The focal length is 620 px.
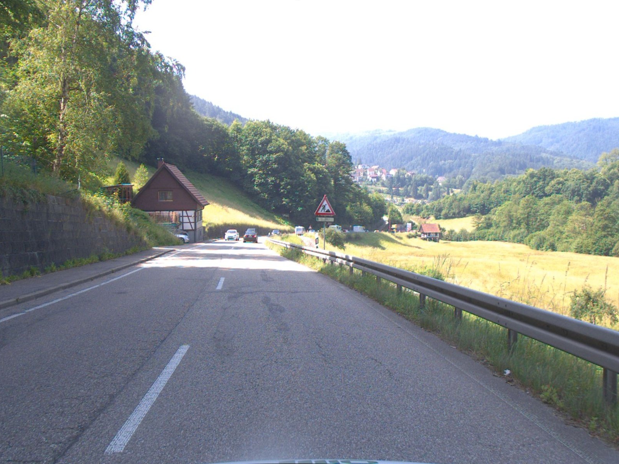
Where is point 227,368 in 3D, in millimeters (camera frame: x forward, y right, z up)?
(6810, -899, -1424)

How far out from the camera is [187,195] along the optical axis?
69151 mm

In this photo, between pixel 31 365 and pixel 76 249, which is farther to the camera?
pixel 76 249

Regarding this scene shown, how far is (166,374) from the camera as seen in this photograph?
6.56 metres

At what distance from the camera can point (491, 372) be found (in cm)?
679

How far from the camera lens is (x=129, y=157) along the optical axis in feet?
114

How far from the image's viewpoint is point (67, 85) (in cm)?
3431

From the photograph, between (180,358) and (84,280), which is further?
(84,280)

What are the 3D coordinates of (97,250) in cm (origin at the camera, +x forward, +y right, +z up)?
(2458, -841, -71)

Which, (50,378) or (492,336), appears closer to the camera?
(50,378)

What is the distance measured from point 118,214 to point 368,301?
21776mm

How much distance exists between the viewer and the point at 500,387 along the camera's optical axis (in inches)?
242

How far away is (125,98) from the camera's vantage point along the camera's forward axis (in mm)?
34492

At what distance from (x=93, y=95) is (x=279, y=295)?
21.5 metres

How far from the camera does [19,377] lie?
6.28m

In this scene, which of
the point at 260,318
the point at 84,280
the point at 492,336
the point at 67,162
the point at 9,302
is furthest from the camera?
the point at 67,162

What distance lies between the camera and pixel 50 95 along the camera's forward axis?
114ft

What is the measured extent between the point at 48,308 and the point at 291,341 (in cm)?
573

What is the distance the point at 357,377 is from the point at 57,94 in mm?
32382

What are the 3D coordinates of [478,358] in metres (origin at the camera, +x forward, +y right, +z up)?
(7.52, 2.02, -1.44)

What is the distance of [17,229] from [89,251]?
7684mm

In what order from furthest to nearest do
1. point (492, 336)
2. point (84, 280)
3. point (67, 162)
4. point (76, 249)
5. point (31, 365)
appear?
1. point (67, 162)
2. point (76, 249)
3. point (84, 280)
4. point (492, 336)
5. point (31, 365)

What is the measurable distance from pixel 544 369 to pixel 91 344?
217 inches
